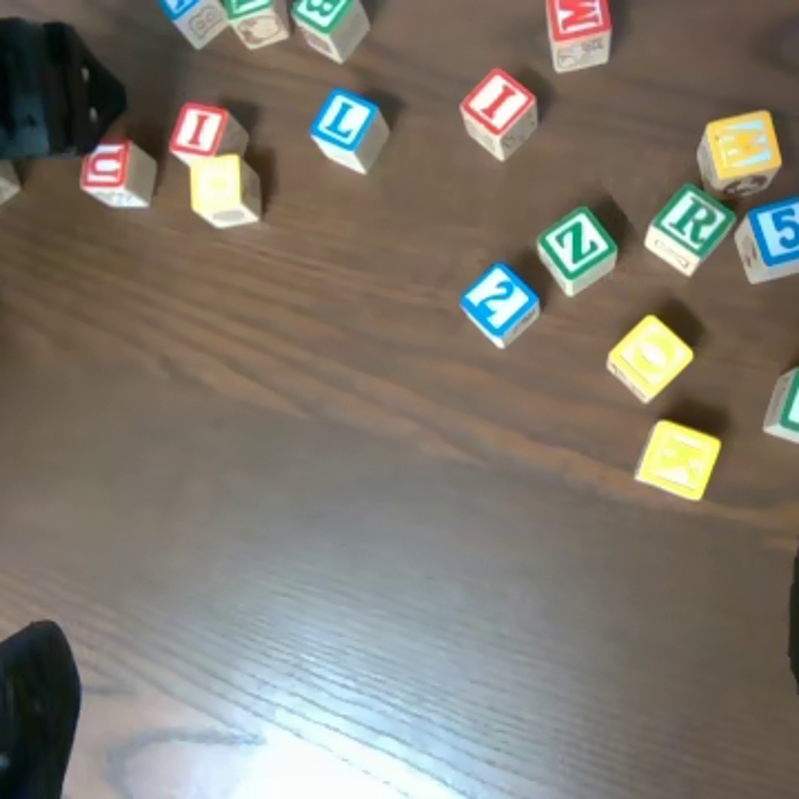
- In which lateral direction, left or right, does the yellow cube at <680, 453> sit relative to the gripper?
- right
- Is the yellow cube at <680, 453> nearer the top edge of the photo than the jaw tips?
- yes
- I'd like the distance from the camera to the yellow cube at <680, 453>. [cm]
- 34.0 centimeters
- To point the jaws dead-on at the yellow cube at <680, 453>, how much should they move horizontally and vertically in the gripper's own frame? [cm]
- 12.6 centimeters right / 9.5 centimeters down
